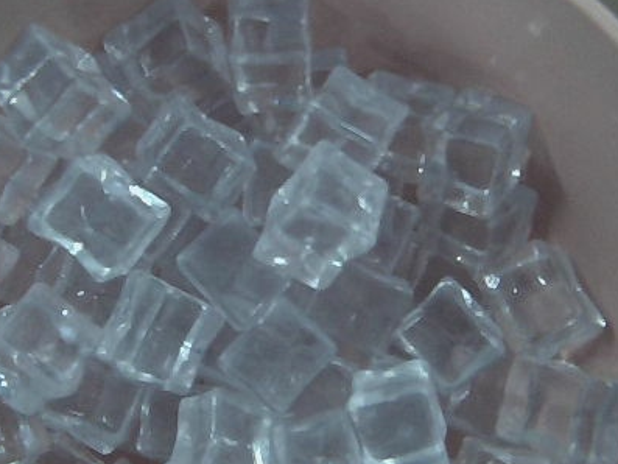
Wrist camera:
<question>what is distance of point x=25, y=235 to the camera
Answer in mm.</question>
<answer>175 mm</answer>
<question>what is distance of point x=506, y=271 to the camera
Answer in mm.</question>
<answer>192 mm</answer>
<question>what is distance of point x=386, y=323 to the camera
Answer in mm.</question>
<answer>188 mm</answer>
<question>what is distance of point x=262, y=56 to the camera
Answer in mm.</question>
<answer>183 mm</answer>
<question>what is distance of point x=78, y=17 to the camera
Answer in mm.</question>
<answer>167 mm</answer>
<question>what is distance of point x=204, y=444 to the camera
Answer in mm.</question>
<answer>176 mm</answer>
